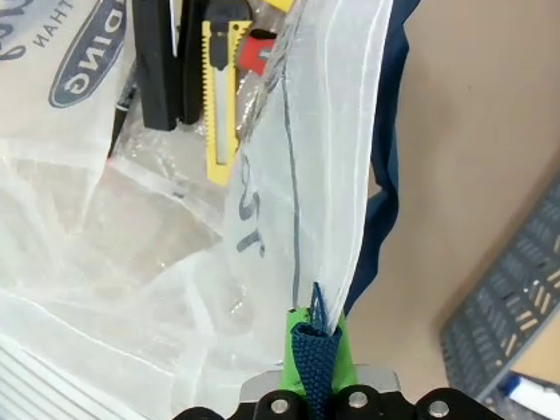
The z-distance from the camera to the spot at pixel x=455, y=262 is 14.2 inches.
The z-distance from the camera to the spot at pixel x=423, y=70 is 13.1 inches.
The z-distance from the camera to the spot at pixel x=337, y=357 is 4.6 inches.
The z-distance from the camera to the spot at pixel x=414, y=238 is 14.1 inches.
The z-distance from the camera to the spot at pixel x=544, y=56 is 12.5 inches.
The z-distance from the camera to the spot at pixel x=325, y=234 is 4.5 inches.
